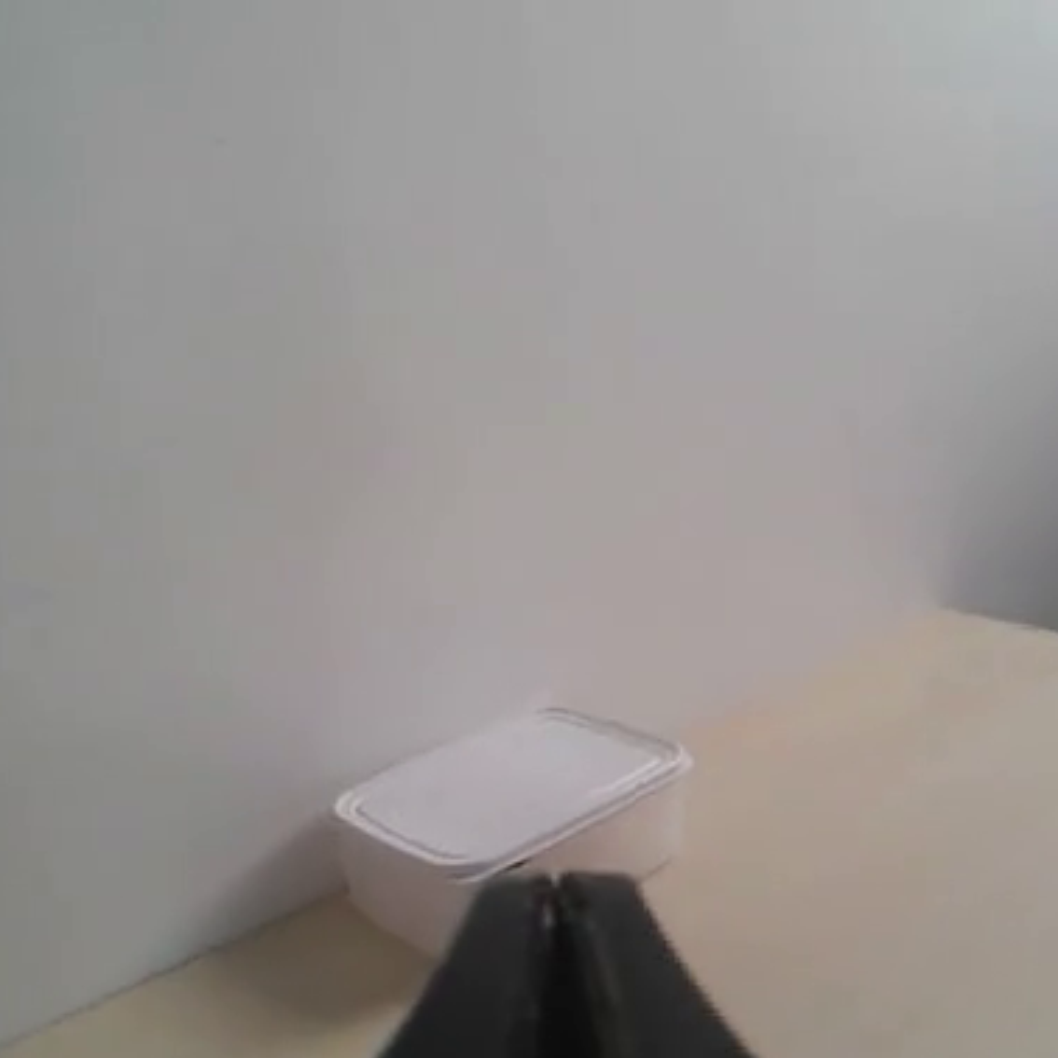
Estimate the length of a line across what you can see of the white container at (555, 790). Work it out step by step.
Physical size ≈ 20.2 cm
Edges: (349, 883), (689, 756)
Apparent size = √((689 − 349)² + (883 − 756)²) = 363 px
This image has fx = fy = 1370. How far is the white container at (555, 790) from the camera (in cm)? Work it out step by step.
Distance = focal length × physical size ÷ apparent size = 1370 × 20.2 ÷ 363 = 76.2 cm
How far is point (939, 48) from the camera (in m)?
0.994
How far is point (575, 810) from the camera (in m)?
0.730
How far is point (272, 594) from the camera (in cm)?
72.2
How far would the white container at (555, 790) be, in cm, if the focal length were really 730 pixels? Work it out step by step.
Distance = focal length × physical size ÷ apparent size = 730 × 20.2 ÷ 363 = 40.6 cm
